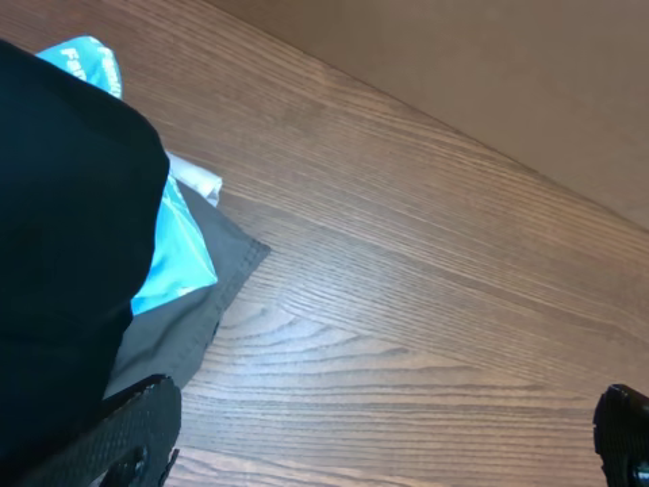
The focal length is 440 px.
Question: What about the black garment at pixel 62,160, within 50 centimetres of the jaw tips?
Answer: yes

